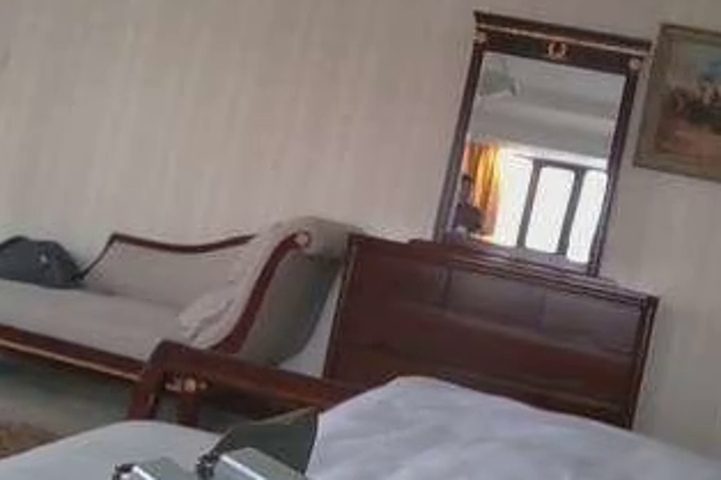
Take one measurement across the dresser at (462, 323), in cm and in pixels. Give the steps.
Physical size ≈ 109.0 cm
Edge pixels: (338, 306), (645, 350)
Size in pixels = √((645 − 338)² + (350 − 306)²) = 310 px
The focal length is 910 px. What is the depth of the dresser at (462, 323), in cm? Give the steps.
Distance from the camera = focal length × physical size ÷ size in pixels = 910 × 109.0 ÷ 310 = 320.0 cm
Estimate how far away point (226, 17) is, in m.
3.811
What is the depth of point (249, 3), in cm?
380.4
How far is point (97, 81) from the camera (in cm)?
386.0
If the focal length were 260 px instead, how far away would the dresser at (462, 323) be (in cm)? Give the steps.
Distance from the camera = focal length × physical size ÷ size in pixels = 260 × 109.0 ÷ 310 = 91.4 cm
